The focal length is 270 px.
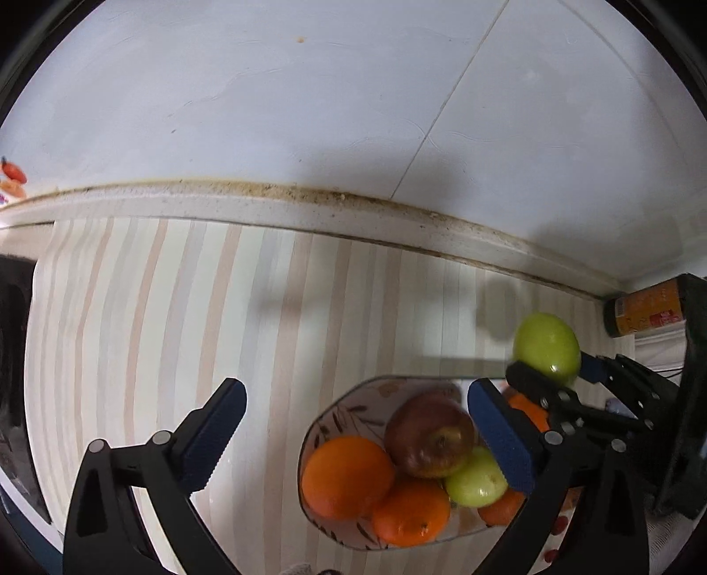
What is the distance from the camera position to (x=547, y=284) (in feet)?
0.943

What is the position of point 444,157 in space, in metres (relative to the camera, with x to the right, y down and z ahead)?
(0.065, -0.105, 0.172)

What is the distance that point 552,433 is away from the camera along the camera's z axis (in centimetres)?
6.5

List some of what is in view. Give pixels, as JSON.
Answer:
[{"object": "large orange", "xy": [347, 478]}, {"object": "smaller green apple", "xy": [476, 482]}, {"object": "bowl", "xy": [349, 405]}, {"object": "red apple", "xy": [431, 436]}]

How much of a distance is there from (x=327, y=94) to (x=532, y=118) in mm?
129

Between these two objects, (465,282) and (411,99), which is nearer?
(411,99)

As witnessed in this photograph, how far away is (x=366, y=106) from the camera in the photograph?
136 mm

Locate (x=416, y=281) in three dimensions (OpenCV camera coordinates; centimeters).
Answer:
(5.6, -1.7, 24.8)

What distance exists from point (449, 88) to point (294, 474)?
297 millimetres

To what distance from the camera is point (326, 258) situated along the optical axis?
237mm

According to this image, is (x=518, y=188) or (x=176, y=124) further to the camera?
(x=518, y=188)

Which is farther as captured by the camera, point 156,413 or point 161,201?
point 161,201

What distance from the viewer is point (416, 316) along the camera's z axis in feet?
0.792

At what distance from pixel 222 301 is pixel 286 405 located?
0.103 meters

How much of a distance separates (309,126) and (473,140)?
0.112 metres

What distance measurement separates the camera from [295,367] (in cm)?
21.2

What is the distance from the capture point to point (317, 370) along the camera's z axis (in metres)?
0.215

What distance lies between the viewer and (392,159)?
0.183 metres
